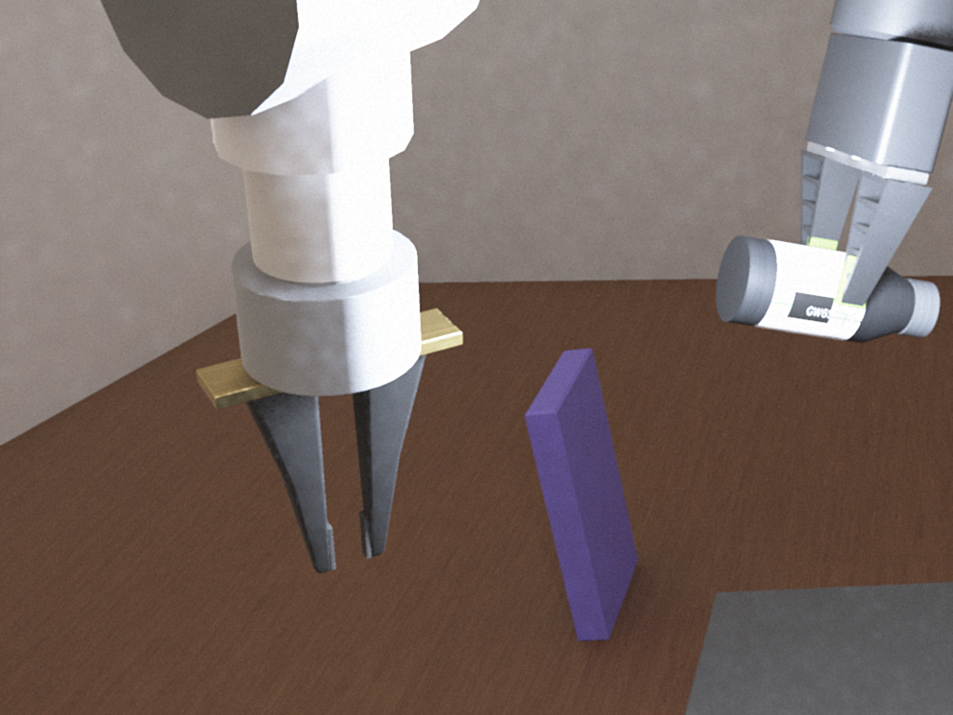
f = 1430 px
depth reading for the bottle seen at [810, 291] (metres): 0.73
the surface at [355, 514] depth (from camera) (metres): 2.91
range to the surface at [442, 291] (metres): 4.20
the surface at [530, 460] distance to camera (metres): 2.95
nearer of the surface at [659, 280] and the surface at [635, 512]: surface at [635, 512]
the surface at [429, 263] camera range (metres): 4.29
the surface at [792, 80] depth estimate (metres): 3.41
